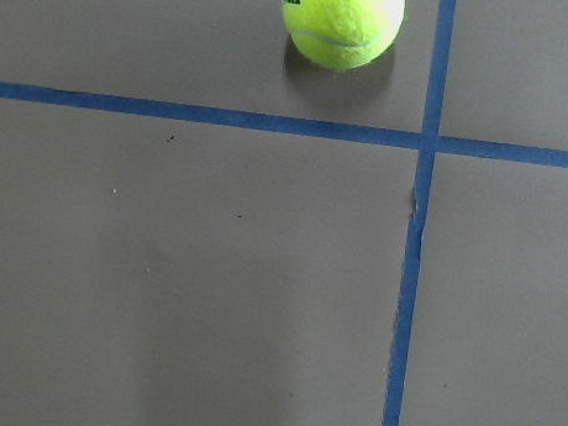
The image puts the spot at (46,324) at a depth of 37.2cm.
The distance between the lens and the spot at (222,131) is 36.0cm.
The depth of the spot at (293,16) is 30.6cm.
The spot at (543,358) sits 33.9cm from the camera.
The z-distance from the camera to the spot at (221,420) is 36.0cm.
In this image, the depth of the spot at (10,194) is roughly 37.5cm.
